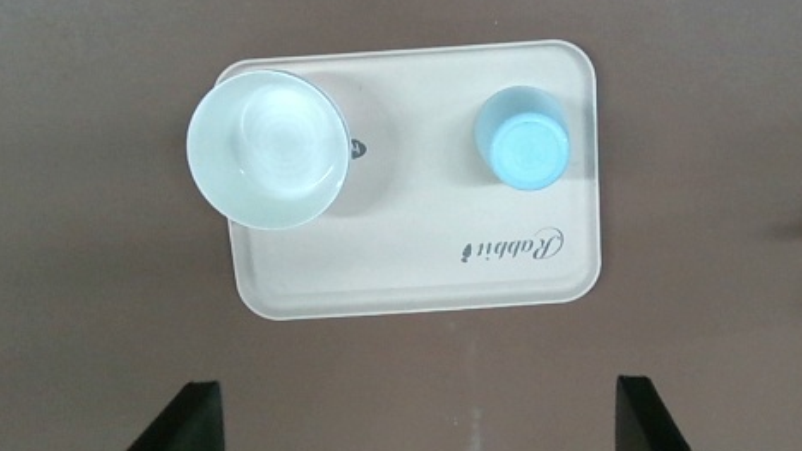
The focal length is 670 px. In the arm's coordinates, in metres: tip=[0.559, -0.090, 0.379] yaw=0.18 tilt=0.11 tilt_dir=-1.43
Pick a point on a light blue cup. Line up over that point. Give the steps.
Light blue cup: pixel (521, 136)
Going straight down, the gripper lands at: (454, 123)
Gap right in the image ≈ 0.048 m
Gap up in the image ≈ 0.006 m
Image right, in the arm's axes = (cos(yaw), sin(yaw)) = (cos(0.18), sin(0.18)) = (0.984, 0.179)
Image up, in the arm's axes = (-sin(yaw), cos(yaw)) = (-0.179, 0.984)
Move = gap right · image right + gap up · image up = 0.048 · (0.984, 0.179) + 0.006 · (-0.179, 0.984) = (0.046, 0.014) m
Goal = tip + move = (0.559, -0.090) + (0.046, 0.014) = (0.605, -0.076) m
Length of the move = √(0.046² + 0.014²) = 0.048 m
Lined up already (within 0.02 m)? 0.048 ≥ 0.02, so no
